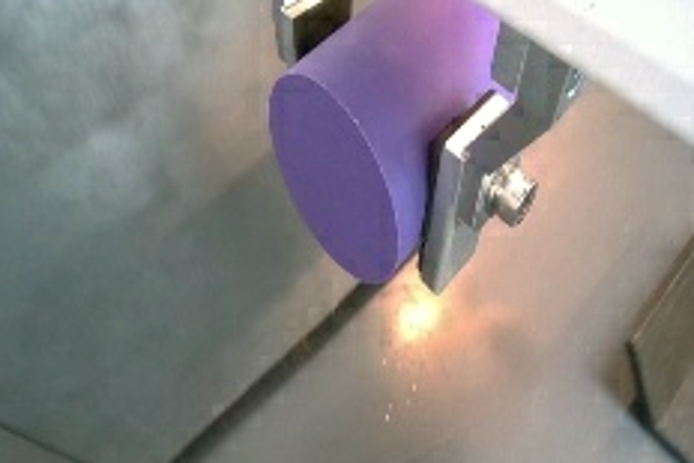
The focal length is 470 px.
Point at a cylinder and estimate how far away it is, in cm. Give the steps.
Position in the image: (354, 123)
Opposite edges: (283, 77), (430, 143)
Size in pixels = √((430 - 283)² + (143 - 77)²) = 161 px
Physical size ≈ 4.3 cm
Depth = focal length × physical size / size in pixels = 470 × 4.3 / 161 = 12.6 cm
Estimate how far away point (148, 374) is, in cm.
22.4
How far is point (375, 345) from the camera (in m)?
0.265
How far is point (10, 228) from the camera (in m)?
0.201
